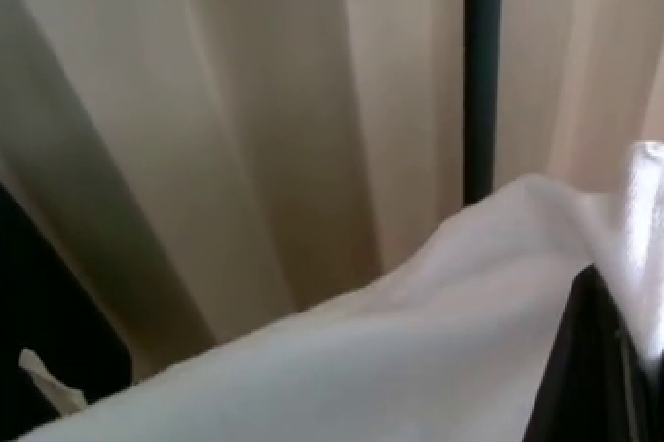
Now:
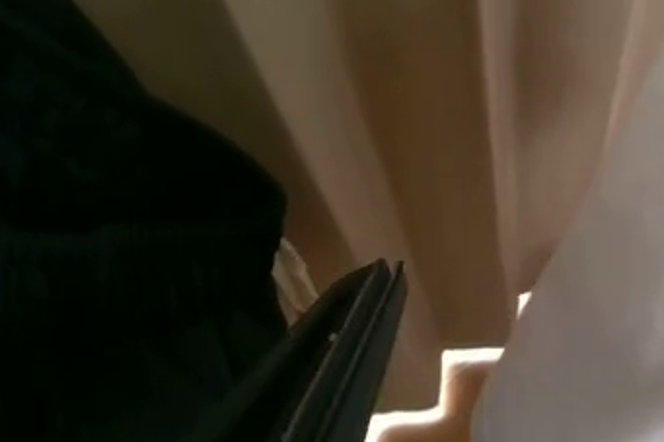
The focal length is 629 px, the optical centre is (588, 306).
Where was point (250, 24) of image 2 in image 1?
[145, 186]
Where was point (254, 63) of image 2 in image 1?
[145, 213]
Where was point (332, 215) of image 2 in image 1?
[213, 335]
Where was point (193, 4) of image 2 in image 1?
[96, 168]
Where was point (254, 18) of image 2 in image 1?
[150, 182]
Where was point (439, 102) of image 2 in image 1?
[335, 256]
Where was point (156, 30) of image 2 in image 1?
[62, 181]
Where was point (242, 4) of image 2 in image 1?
[139, 172]
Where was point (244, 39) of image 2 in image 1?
[137, 196]
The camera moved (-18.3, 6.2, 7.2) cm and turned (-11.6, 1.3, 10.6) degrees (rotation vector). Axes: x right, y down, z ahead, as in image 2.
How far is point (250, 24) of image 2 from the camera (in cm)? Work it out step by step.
Same point in image 1: (145, 186)
Lens distortion: too large to triangulate
Depth: about 43.4 cm
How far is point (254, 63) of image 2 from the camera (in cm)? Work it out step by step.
Same point in image 1: (145, 213)
Lens distortion: too large to triangulate
Depth: about 45.4 cm
